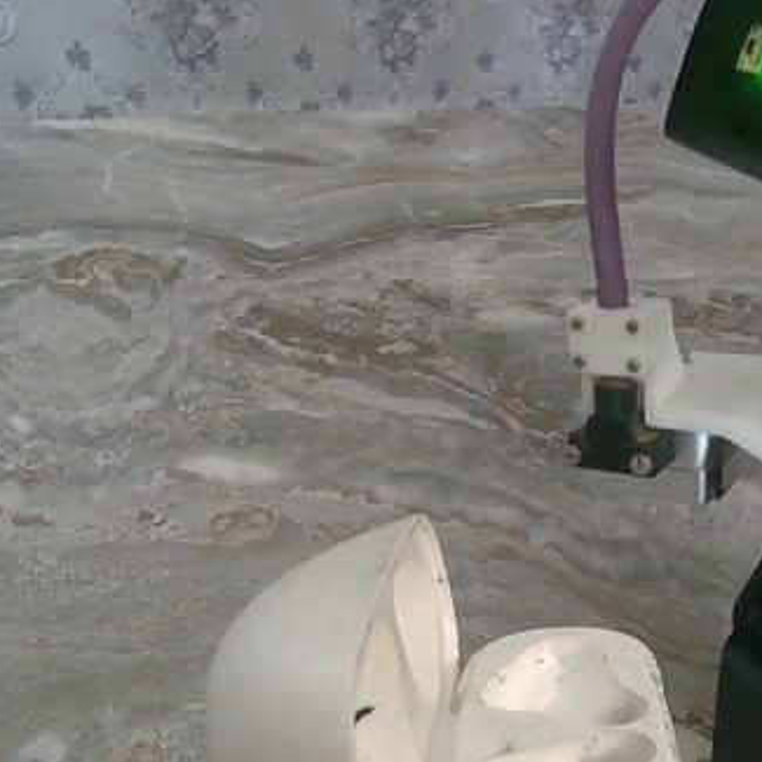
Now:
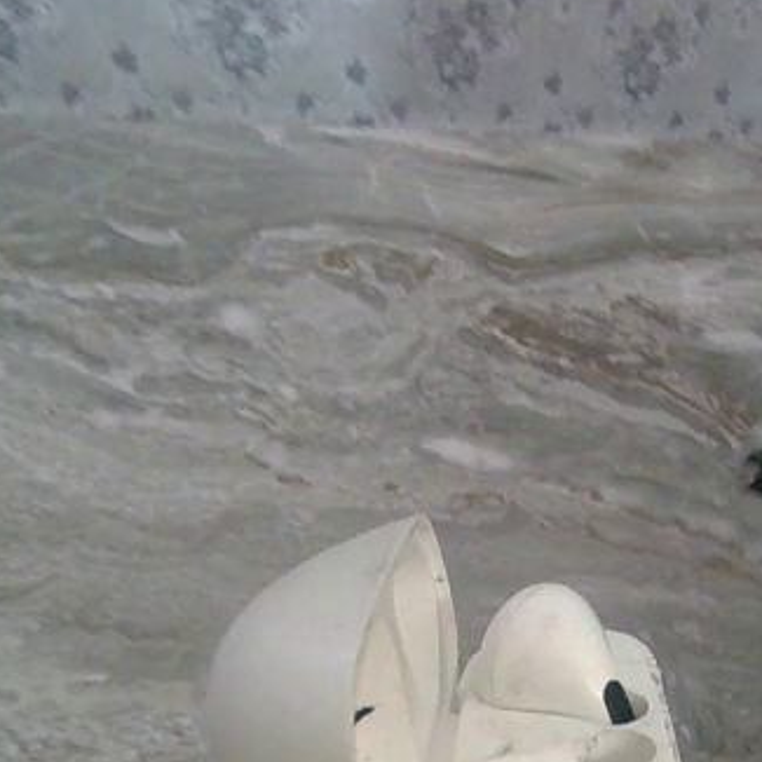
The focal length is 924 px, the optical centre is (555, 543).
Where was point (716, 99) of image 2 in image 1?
[479, 66]
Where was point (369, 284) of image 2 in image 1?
[109, 294]
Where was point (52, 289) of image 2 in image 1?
out of view
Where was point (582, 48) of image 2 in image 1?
[329, 19]
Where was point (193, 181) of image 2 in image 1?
out of view
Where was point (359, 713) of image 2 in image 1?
on the gripper
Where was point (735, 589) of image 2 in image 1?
[521, 577]
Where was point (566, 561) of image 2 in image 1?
hidden
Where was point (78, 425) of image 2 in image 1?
out of view
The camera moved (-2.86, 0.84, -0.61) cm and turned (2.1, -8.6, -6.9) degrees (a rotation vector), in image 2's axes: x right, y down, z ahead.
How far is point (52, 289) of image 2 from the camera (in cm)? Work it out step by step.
Match in image 1: out of view, so can't triangulate
Estimated depth ≈ 35.4 cm
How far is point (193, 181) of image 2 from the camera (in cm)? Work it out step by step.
Match in image 1: out of view, so can't triangulate
Estimated depth ≈ 42.5 cm
